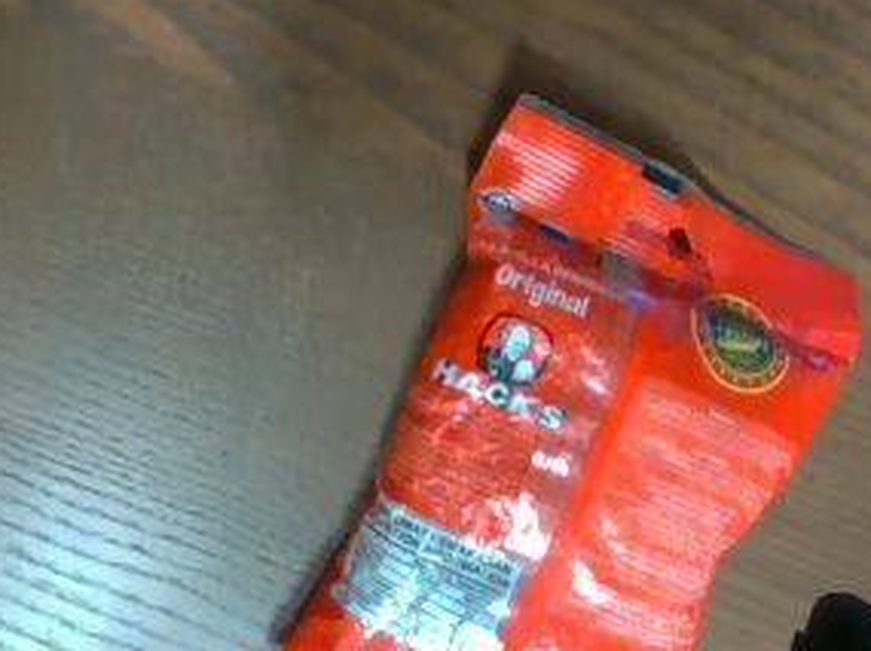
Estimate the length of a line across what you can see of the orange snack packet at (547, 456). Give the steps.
True size: about 8.9 cm
Endpoints: (407, 395), (734, 538)
Size in the image = sqrt((734 - 407)^2 + (538 - 395)^2) = 357 px
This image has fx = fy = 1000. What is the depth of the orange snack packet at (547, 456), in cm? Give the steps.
Depth = focal length * true size / size in the image = 1000 * 8.9 / 357 = 24.9 cm
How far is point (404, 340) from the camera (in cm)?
27.5
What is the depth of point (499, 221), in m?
0.252
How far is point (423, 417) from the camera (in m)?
0.250
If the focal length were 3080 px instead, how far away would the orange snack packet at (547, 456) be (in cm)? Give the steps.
Depth = focal length * true size / size in the image = 3080 * 8.9 / 357 = 76.8 cm
